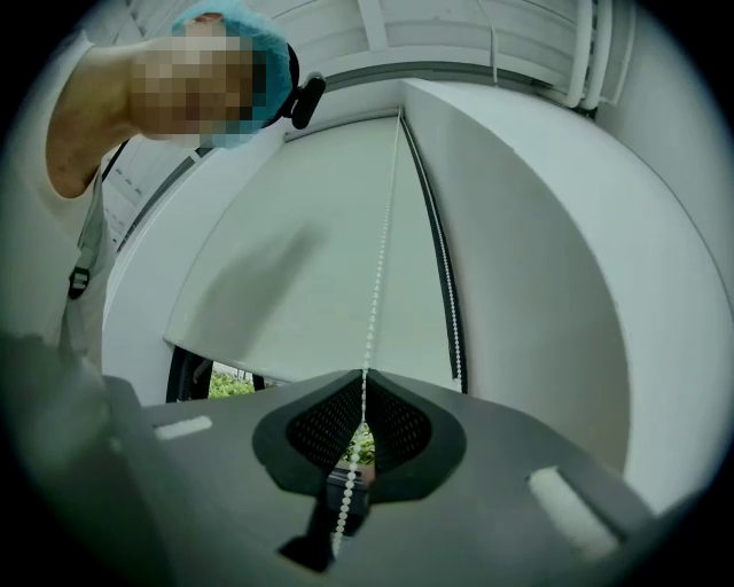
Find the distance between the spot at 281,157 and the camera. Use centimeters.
Maybe 66.6 cm.
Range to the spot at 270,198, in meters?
Its depth is about 0.465 m.
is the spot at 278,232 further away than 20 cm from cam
Yes
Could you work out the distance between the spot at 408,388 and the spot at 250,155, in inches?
About 41.6 in, straight-line.
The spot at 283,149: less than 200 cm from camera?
Yes
